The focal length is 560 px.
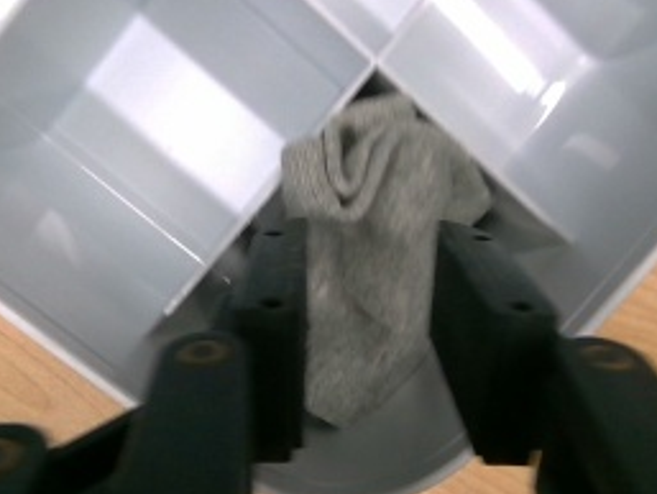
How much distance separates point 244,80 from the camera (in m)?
0.17

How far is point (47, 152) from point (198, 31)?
0.187 feet

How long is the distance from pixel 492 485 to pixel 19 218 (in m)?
0.17

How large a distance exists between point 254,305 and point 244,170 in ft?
0.34

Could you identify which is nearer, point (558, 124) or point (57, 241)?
point (57, 241)

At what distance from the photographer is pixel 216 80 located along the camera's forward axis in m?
0.17

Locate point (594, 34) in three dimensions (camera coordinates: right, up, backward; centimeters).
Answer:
(8.3, 6.6, -17.3)

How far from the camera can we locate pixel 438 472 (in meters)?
0.10

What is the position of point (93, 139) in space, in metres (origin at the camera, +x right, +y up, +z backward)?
(-0.071, 0.032, -0.166)

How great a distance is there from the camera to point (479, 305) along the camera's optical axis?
3.03 inches

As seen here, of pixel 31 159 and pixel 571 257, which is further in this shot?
pixel 31 159

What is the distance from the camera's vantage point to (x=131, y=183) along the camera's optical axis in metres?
0.17

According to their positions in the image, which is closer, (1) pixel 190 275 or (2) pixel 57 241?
(2) pixel 57 241

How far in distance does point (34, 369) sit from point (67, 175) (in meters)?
0.06

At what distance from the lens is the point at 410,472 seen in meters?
0.11

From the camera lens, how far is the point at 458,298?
84mm

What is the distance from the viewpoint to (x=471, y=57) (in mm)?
173

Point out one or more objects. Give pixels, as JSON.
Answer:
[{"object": "grey sock", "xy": [366, 249]}]
